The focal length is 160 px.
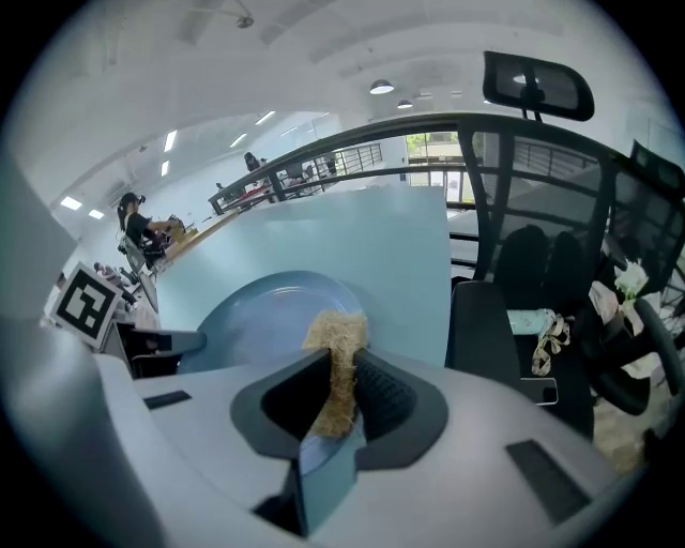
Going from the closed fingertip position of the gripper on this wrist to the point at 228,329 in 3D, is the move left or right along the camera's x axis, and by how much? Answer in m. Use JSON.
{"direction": "left", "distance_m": 0.163}

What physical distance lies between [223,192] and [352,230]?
1.90 meters

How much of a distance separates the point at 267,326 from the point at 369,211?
38.4 centimetres

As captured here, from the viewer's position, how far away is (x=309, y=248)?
35.8 cm

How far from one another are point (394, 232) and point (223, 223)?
1.56 metres

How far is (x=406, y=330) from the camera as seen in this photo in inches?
6.27

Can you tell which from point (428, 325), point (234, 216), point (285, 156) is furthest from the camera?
point (234, 216)

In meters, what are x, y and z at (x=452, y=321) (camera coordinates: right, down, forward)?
(0.133, 0.066, 0.162)

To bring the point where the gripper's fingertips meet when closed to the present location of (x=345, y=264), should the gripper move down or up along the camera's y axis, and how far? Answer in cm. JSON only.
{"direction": "up", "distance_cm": 5.6}

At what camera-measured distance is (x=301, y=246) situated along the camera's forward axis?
0.38m

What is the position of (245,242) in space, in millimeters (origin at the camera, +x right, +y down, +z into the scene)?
(-336, -85, 517)

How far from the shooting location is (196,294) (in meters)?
0.34

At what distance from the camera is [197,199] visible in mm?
3955

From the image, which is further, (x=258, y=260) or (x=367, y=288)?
(x=258, y=260)

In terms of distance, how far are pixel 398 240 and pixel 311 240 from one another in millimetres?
204

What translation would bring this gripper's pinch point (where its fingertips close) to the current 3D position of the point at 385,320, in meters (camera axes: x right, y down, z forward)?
(0.060, 0.010, 0.070)

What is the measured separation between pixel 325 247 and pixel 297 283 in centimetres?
13.1

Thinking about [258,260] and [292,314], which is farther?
[258,260]

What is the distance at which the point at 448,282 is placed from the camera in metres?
0.19

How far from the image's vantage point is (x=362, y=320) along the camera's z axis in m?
0.11

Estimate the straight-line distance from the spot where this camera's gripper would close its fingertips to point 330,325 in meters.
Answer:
0.01

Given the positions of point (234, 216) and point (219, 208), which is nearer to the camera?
point (234, 216)

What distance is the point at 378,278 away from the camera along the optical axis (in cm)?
23.2

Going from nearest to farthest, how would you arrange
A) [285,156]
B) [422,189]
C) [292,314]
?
[292,314], [422,189], [285,156]

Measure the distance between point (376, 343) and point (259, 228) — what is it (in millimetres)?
616

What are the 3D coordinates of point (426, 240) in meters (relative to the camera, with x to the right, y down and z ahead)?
(0.159, -0.048, 0.273)

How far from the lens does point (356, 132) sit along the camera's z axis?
638mm
